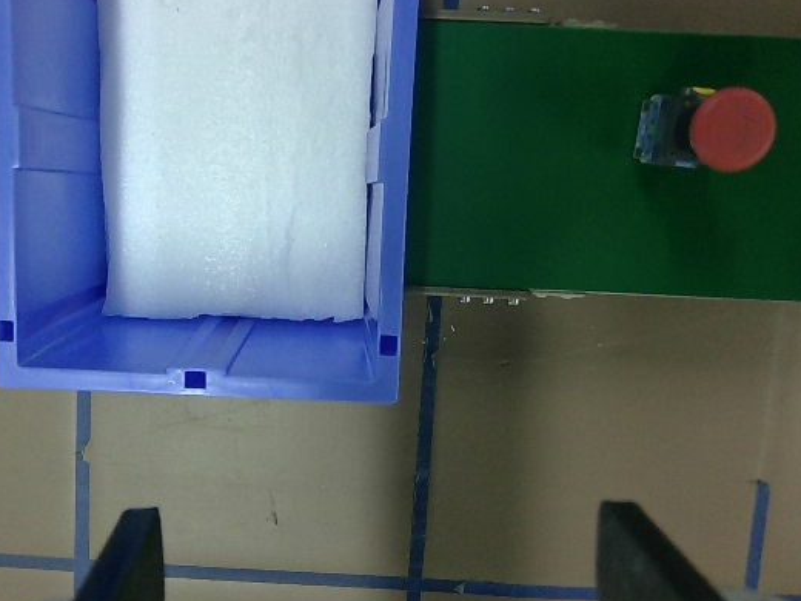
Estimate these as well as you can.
fingertip plane to the red button at 730,127 (millimeters): 172
TCP correction for the red button at 730,127 (millimeters): 170 right / 101 up
